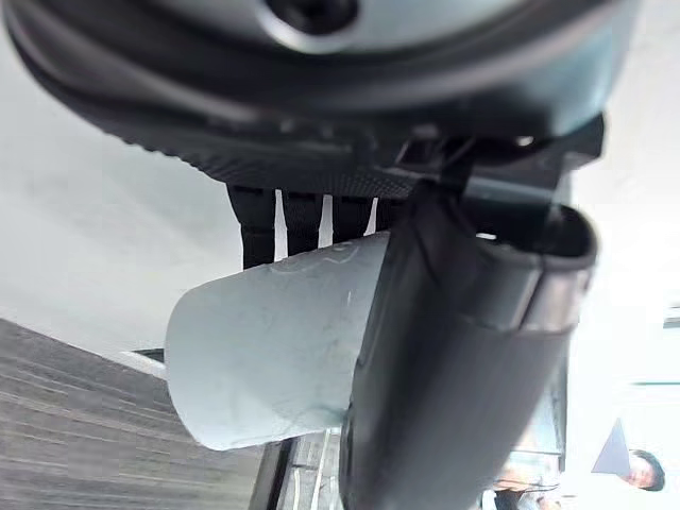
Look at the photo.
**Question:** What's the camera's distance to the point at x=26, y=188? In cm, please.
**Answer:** 20.6 cm.

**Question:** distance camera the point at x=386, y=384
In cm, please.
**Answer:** 5.9 cm.

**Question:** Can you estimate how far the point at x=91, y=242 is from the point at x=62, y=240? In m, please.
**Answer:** 0.025 m.

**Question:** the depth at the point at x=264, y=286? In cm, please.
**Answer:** 10.0 cm.

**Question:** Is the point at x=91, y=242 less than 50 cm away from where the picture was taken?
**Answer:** Yes.

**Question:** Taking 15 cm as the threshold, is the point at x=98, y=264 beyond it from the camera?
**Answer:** Yes.

